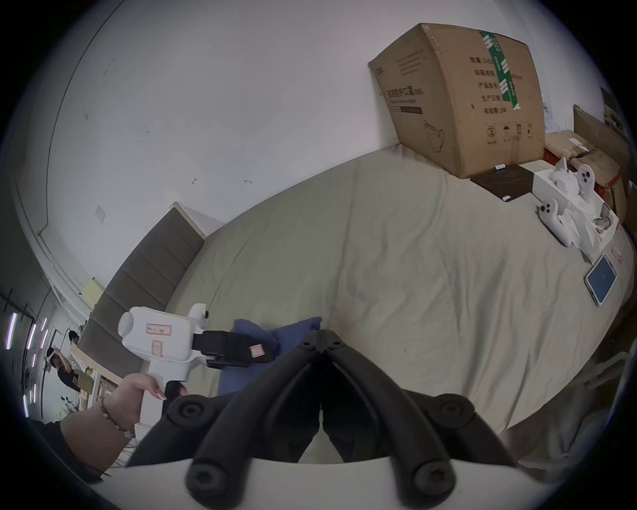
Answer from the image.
How far apart are pixel (x=382, y=215) and pixel (x=379, y=161) in real space, point to point? Tell me briefly.
Pixel (x=382, y=215) and pixel (x=379, y=161) sit about 45.0 cm from each other.

How far apart are pixel (x=223, y=102) and pixel (x=335, y=255) in real space, point to point? Tell me briefly.
Pixel (x=223, y=102) and pixel (x=335, y=255) sit about 105.1 cm from each other.

How far apart are pixel (x=264, y=97) and pixel (x=401, y=133) in real space, point to point? Tell me briefly.
Pixel (x=264, y=97) and pixel (x=401, y=133) sit about 74.7 cm from each other.

